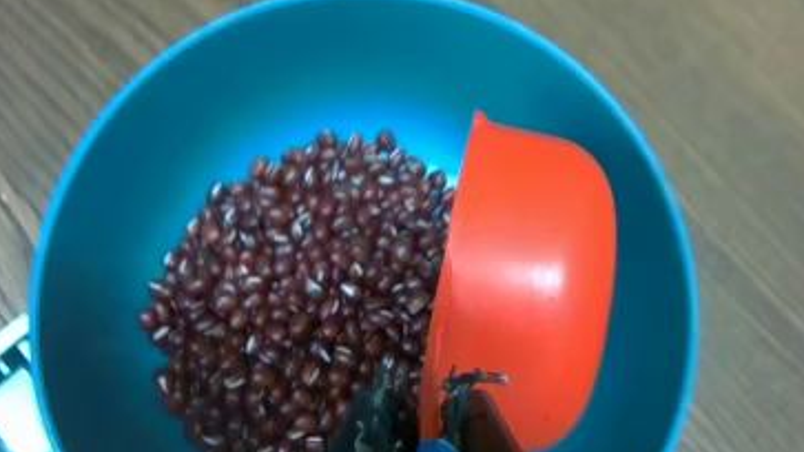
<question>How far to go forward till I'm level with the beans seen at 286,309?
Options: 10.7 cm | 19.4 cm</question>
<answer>10.7 cm</answer>
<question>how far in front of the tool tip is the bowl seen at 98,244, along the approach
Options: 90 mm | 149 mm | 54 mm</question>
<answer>90 mm</answer>
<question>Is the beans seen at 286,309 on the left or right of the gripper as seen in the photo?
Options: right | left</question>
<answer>left</answer>
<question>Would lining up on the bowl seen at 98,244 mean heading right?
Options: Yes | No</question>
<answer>No</answer>
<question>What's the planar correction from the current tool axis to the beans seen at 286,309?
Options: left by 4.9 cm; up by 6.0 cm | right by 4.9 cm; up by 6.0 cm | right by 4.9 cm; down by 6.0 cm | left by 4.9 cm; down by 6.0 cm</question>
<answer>left by 4.9 cm; down by 6.0 cm</answer>
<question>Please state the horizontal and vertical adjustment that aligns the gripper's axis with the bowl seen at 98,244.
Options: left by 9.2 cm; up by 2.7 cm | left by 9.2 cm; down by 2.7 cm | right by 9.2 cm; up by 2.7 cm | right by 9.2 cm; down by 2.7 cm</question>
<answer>left by 9.2 cm; down by 2.7 cm</answer>
